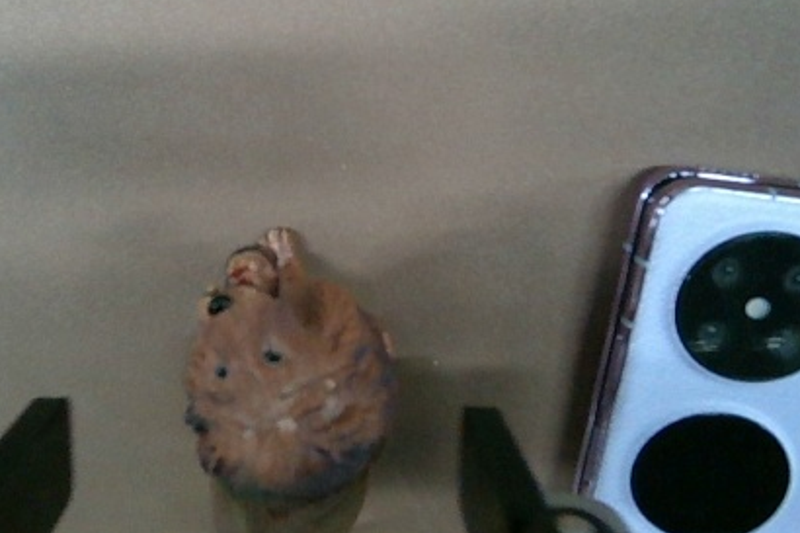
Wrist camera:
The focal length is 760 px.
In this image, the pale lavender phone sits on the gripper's right.
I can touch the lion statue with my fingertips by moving 0.6 centimeters to the right, 3.6 centimeters up and 5.6 centimeters back.
